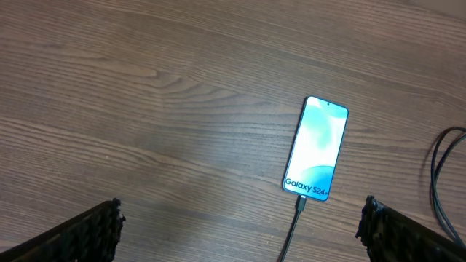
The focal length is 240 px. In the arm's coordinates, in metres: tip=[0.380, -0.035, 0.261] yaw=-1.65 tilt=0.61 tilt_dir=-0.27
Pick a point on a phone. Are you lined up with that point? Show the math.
Phone: at (308, 178)
Where the gripper would land if it went straight down: (208, 178)
Gap right in the image ≈ 0.153 m
Gap up in the image ≈ 0.001 m
Image right, in the arm's axes = (cos(yaw), sin(yaw)) = (cos(-1.65), sin(-1.65)) = (-0.079, -0.997)
Image up, in the arm's axes = (-sin(yaw), cos(yaw)) = (0.997, -0.079)
Move = gap right * image right + gap up * image up = 0.153 * (-0.079, -0.997) + 0.001 * (0.997, -0.079) = (-0.011, -0.153) m
Goal = tip + move = (0.380, -0.035) + (-0.011, -0.153) = (0.369, -0.188) m
Distance to move = sqrt((-0.011)^2 + (-0.153)^2) = 0.153 m
Lined up (within 0.02 m)? 0.153 >= 0.02, so no
